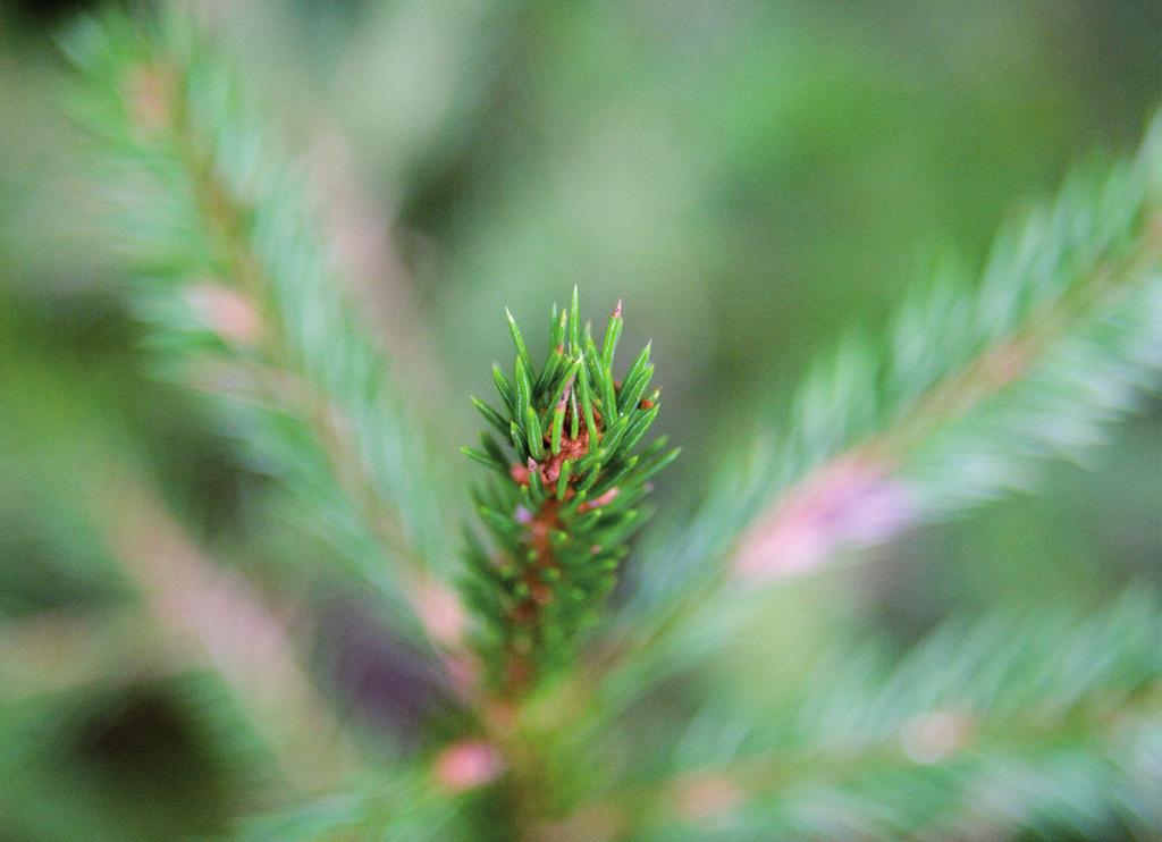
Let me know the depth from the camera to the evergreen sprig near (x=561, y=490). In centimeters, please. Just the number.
16.8

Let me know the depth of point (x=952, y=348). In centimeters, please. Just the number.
23.2

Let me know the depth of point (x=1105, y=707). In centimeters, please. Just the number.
23.4

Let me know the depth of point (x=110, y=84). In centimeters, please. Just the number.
22.0

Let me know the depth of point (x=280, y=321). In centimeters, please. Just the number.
22.8

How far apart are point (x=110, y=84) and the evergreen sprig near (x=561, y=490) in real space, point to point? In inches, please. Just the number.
4.1

